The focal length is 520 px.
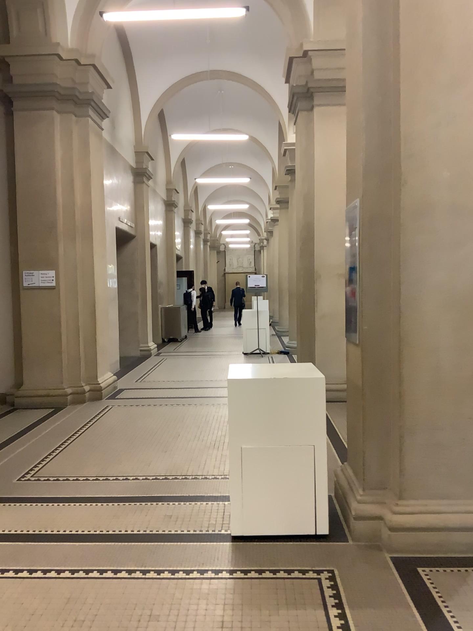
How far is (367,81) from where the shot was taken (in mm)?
3131

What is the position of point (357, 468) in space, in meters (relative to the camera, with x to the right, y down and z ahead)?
(0.78, 1.02, 3.36)

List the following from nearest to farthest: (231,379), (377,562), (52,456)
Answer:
(377,562)
(231,379)
(52,456)

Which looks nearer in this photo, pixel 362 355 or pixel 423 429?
pixel 423 429

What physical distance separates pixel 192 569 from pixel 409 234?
2253mm

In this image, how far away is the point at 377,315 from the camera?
3.23m

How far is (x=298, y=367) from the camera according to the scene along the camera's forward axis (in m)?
3.34

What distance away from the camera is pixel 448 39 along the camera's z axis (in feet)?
9.72

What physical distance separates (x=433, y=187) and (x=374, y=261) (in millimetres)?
534

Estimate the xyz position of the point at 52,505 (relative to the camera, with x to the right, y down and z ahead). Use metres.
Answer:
(-1.31, 1.40, 3.74)

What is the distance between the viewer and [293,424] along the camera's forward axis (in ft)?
10.5

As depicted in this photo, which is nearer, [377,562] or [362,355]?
[377,562]

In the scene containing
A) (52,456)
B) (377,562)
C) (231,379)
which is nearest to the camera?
(377,562)

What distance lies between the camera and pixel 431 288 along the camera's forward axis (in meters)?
3.04

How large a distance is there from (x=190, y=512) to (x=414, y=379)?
173cm

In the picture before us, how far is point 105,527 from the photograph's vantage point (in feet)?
11.0

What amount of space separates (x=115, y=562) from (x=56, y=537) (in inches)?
20.8

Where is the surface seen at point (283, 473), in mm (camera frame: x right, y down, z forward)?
(292, 1003, 3191)

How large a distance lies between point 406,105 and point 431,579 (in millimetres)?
2591

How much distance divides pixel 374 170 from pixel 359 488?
1.96 m

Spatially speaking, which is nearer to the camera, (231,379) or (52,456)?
(231,379)

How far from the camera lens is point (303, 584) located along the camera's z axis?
2703 millimetres

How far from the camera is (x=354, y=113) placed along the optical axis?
318 cm
